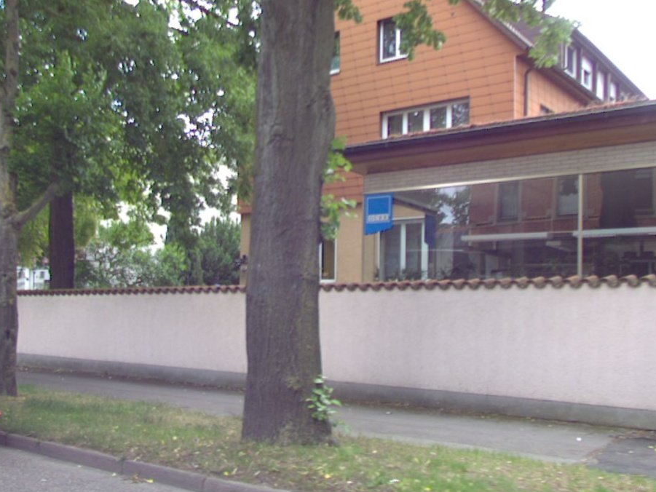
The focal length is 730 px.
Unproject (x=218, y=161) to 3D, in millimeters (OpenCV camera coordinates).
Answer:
(-2718, -2016, 17747)

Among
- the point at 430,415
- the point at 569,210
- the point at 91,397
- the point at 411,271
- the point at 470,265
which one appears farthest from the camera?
the point at 569,210

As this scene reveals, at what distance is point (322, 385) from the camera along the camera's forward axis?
703 cm

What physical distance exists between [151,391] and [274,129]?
6.99 meters

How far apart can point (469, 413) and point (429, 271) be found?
7.15 meters

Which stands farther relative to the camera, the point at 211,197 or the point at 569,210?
the point at 569,210

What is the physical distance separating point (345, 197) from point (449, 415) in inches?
154

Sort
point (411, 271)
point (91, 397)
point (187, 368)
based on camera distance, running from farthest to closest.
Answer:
point (411, 271) > point (187, 368) > point (91, 397)

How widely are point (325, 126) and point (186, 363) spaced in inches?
290

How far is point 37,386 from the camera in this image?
13.0m

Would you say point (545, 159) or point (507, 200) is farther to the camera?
point (507, 200)

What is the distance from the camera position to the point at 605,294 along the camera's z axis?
9252 mm

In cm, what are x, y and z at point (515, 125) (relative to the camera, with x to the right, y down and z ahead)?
(282, -177, 1165)

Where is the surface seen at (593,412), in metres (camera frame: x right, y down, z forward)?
(3.20, 1.98, 9.19)

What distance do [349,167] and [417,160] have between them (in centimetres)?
565

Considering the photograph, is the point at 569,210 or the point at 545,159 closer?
the point at 545,159

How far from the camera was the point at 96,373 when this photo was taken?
1460 cm

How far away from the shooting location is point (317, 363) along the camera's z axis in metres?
7.00

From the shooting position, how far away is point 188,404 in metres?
10.9

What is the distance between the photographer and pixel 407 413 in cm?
1003

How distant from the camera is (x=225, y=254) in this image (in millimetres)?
37759

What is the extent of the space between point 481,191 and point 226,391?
6.58 metres

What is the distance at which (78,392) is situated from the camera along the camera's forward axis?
1226 cm
